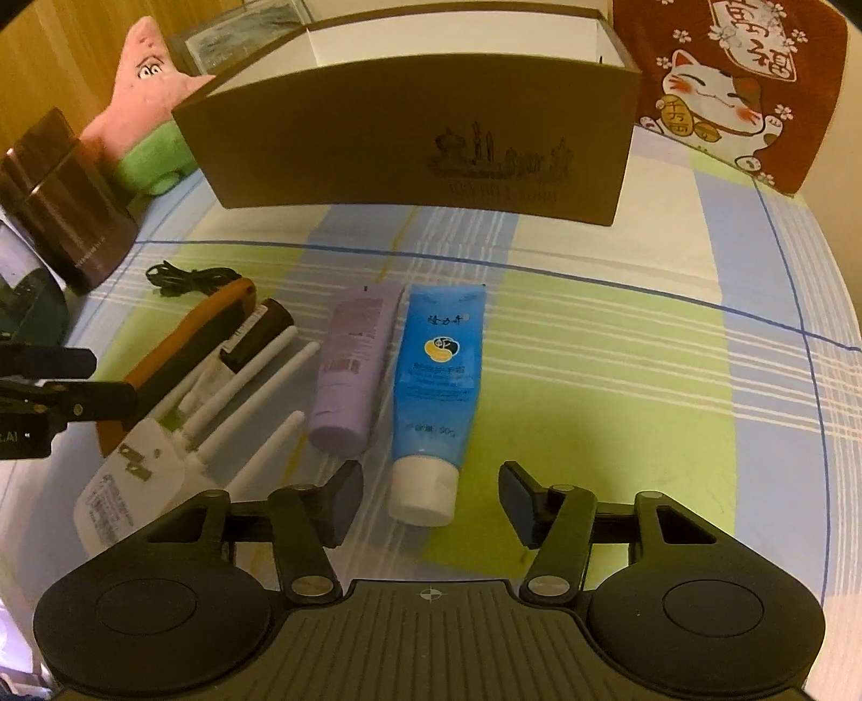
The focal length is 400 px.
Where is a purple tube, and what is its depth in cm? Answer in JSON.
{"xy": [357, 339], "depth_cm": 20.4}
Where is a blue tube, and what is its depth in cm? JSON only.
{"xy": [438, 373], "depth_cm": 19.9}
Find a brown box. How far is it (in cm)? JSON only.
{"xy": [483, 105], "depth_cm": 19.6}
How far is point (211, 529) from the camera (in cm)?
7.0
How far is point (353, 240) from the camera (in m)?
0.274
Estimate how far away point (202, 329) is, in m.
0.215
